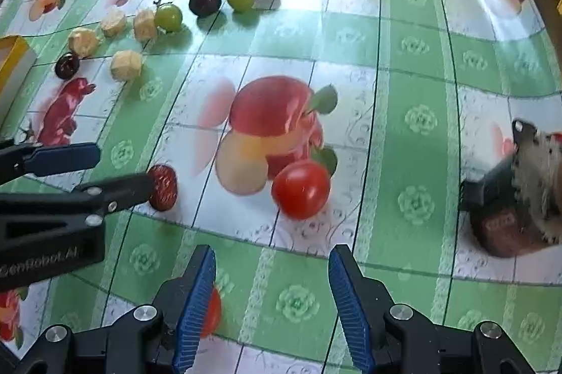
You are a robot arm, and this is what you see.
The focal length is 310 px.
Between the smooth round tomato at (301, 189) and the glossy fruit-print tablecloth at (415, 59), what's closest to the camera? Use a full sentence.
Between the smooth round tomato at (301, 189) and the glossy fruit-print tablecloth at (415, 59), the one more in the foreground is the smooth round tomato.
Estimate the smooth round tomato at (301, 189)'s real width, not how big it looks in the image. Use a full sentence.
The smooth round tomato at (301, 189) measures 0.031 m across.
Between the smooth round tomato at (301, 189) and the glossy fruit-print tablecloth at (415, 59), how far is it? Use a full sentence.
The smooth round tomato at (301, 189) lies at a distance from the glossy fruit-print tablecloth at (415, 59) of about 0.140 m.
